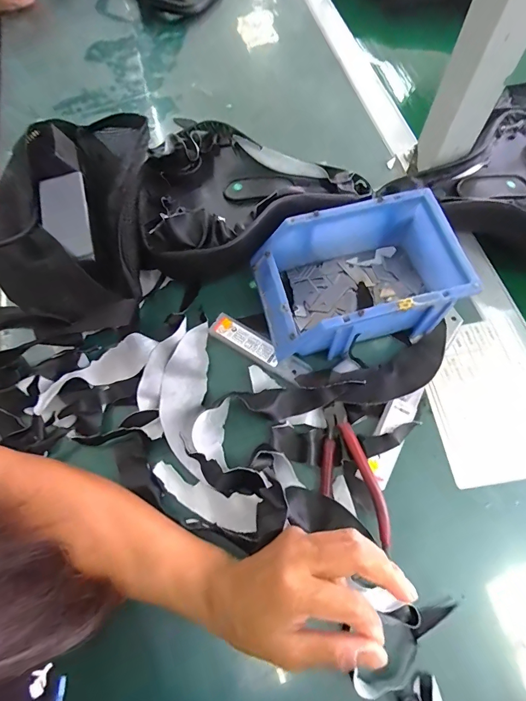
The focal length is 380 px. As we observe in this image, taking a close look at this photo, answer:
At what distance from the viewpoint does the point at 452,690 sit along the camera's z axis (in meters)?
0.289

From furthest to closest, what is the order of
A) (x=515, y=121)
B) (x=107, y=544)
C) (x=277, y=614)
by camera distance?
(x=515, y=121)
(x=107, y=544)
(x=277, y=614)

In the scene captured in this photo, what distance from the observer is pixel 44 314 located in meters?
0.370

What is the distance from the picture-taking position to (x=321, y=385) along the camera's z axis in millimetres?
347

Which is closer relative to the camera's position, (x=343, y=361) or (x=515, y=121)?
(x=343, y=361)

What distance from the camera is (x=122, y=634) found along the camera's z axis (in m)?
0.309

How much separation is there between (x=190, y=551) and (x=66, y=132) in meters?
0.518

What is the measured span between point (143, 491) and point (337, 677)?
0.707 ft

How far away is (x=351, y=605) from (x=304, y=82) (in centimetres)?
63.5

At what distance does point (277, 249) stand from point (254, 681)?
375 millimetres

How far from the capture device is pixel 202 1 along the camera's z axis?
67.0 cm

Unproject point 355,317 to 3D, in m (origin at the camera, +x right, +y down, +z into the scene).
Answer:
(0.075, -0.027, 0.310)

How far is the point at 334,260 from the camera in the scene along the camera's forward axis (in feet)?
1.356

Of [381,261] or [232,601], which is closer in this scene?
[232,601]

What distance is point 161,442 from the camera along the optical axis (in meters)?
0.350

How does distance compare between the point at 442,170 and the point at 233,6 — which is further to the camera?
the point at 233,6

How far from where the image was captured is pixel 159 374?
1.187ft

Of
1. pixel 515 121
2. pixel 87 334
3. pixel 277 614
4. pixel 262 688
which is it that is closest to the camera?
pixel 277 614

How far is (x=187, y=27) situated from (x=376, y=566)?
84.2 cm

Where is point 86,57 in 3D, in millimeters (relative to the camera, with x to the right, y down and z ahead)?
(-318, -526, 681)

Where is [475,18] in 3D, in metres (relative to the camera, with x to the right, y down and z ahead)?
(0.175, -0.273, 0.311)

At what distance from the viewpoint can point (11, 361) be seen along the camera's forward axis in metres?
0.384

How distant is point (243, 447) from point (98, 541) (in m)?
0.134
